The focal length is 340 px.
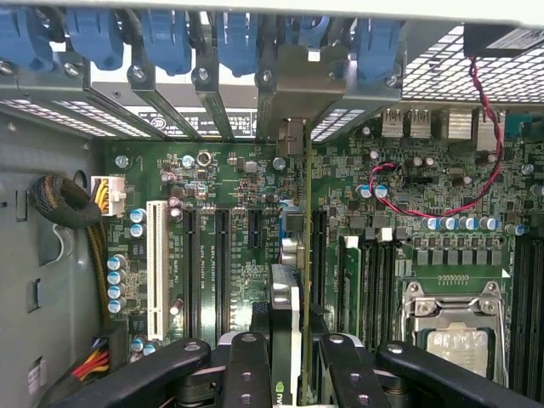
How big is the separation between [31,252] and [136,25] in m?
0.12

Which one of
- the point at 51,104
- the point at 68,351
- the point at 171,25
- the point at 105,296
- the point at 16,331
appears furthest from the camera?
the point at 105,296

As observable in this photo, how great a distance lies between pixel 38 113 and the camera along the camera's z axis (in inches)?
5.38

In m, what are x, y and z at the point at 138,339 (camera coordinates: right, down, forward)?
(-0.086, 0.085, 0.214)

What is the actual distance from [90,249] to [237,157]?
109 millimetres

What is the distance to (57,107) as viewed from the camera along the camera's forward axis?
0.13 m

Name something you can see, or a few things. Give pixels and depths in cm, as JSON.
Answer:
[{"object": "processor socket", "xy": [455, 326], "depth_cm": 22.5}]

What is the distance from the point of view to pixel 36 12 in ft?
0.31

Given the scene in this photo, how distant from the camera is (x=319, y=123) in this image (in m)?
0.15

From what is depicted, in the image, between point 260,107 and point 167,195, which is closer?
point 260,107

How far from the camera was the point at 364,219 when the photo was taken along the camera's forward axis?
8.69 inches

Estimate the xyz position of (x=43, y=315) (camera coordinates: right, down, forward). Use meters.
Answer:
(-0.113, 0.054, 0.164)

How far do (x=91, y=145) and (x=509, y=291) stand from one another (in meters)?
0.29

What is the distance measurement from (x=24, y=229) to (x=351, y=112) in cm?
15.1

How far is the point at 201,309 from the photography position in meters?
0.22

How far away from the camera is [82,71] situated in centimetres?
10.4

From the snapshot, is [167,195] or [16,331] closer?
[16,331]

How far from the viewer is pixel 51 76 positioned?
104mm
